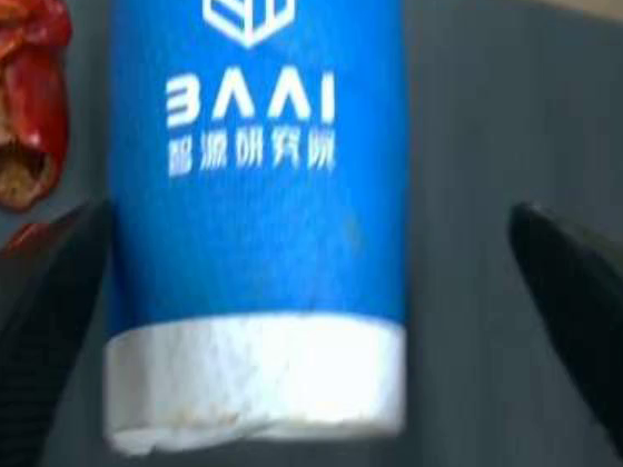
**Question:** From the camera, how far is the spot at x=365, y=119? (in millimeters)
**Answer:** 122 millimeters

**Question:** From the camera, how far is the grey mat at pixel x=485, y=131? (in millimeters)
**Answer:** 206 millimeters

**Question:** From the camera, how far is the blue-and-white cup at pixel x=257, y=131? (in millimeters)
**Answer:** 111 millimeters

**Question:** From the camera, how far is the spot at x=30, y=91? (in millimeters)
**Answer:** 149 millimeters

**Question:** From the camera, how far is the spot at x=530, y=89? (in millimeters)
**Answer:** 219 millimeters

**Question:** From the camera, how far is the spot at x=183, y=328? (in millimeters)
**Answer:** 108 millimeters

